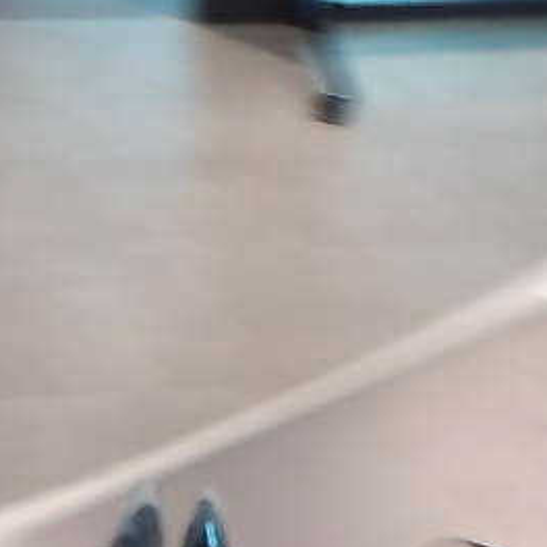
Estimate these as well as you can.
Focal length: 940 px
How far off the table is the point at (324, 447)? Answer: 0.0 centimeters.
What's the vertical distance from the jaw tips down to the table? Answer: 25.4 centimeters.
